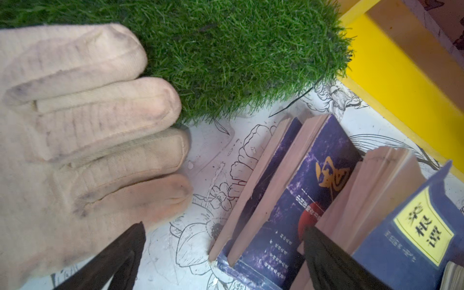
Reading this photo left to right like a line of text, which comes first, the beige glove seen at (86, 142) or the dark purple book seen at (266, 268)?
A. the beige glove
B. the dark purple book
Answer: A.
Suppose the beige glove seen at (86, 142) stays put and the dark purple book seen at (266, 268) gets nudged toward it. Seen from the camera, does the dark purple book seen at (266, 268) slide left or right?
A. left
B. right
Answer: A.
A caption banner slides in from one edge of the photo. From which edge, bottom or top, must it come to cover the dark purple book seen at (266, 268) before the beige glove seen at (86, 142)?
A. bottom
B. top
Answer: A.
